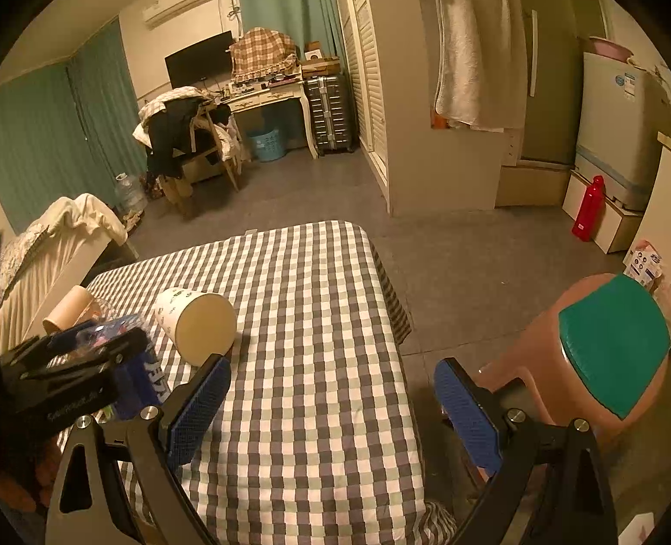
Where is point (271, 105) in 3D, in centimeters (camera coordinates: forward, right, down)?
(204.8, -58.1, -153.4)

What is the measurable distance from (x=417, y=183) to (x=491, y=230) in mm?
423

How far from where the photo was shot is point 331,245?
336mm

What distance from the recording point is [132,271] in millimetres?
374

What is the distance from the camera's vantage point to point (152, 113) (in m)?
1.056

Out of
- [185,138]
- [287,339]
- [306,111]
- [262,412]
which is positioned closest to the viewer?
[262,412]

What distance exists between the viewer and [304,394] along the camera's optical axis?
0.198 m

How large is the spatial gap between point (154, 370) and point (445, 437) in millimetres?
684

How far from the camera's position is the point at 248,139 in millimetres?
2159

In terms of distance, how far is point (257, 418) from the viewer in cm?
18.5

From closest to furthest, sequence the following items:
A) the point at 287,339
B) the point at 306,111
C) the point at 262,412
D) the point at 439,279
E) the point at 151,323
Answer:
the point at 262,412, the point at 287,339, the point at 151,323, the point at 439,279, the point at 306,111

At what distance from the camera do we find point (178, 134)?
3.814ft

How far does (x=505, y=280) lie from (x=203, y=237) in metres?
1.555

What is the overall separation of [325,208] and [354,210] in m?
0.168

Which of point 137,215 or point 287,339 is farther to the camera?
point 137,215

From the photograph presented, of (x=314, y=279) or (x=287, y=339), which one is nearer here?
(x=287, y=339)

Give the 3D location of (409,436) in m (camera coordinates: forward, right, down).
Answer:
(0.161, 0.054, 0.118)

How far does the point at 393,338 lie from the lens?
0.228 m

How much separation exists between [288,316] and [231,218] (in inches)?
57.08

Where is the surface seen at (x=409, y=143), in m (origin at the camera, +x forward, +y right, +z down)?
(1.004, 0.310, -0.548)

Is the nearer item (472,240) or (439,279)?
(439,279)

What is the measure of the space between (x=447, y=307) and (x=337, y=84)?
5.921ft

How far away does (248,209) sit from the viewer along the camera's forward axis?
62.23 inches
